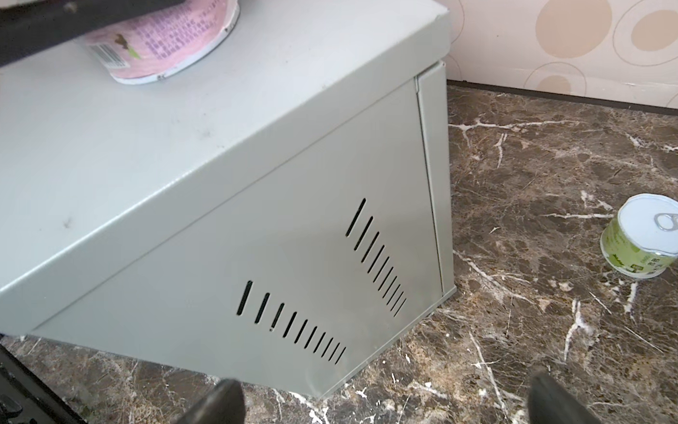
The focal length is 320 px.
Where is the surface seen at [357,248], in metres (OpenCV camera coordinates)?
(0.014, 0.023, 0.223)

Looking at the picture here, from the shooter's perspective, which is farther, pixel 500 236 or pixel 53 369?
pixel 53 369

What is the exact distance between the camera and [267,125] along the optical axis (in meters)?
0.131

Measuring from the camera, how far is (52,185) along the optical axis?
0.149 meters

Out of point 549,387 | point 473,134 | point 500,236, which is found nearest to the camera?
point 549,387

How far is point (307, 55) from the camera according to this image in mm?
145

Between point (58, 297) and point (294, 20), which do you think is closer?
point (58, 297)

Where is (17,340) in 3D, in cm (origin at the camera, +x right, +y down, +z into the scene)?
(-52.3, 19.9, 62.4)

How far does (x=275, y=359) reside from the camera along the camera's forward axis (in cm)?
27.0

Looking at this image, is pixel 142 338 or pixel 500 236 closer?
pixel 142 338

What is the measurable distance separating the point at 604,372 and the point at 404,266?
26.2 centimetres

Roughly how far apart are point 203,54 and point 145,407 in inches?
19.14

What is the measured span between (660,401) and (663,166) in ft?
0.978

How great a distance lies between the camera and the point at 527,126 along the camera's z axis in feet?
1.654

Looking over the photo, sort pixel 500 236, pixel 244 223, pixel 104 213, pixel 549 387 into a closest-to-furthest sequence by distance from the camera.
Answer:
pixel 549 387
pixel 104 213
pixel 244 223
pixel 500 236

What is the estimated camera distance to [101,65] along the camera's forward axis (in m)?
0.197

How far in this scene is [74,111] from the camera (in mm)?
178

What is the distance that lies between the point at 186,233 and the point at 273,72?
0.074 metres

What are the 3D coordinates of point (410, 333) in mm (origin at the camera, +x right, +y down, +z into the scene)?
(93, 145, 408)

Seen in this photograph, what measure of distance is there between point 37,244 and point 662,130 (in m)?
0.675

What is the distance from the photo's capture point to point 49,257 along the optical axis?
12.8 cm

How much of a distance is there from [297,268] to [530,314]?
0.320 metres

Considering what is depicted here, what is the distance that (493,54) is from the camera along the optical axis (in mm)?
560
